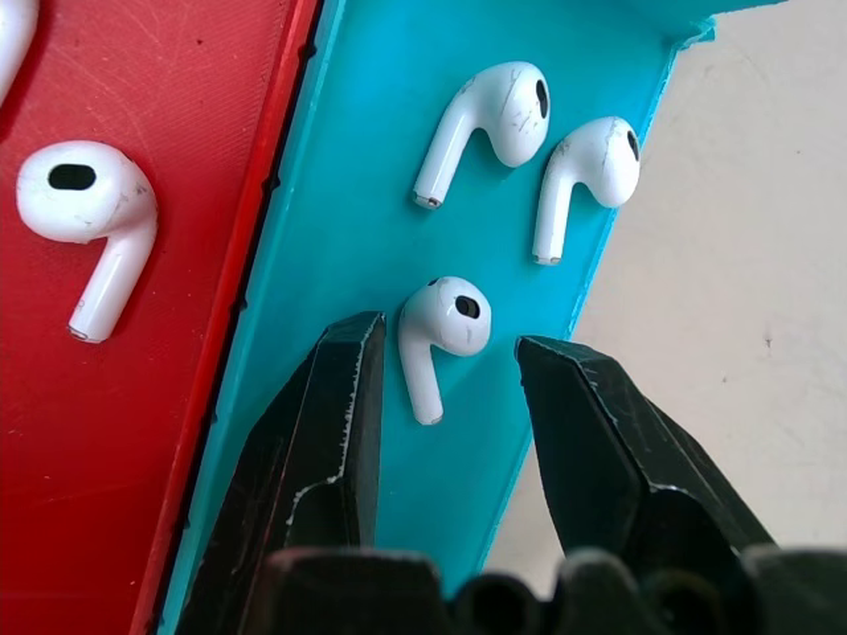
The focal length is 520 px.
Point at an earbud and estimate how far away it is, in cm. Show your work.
Location: (84, 192)
Endpoints: (61, 143), (128, 299)
Apparent size = sqrt((128 - 61)^2 + (299 - 143)^2) = 170 px
True size ≈ 2.5 cm
Distance from the camera = focal length * true size / apparent size = 520 * 2.5 / 170 = 7.6 cm
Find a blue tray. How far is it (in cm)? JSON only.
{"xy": [348, 245], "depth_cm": 9.9}
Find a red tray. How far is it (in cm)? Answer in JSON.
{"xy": [187, 85], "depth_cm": 8.5}
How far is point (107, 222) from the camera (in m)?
0.075
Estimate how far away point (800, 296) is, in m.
0.147
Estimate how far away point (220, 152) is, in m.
0.088
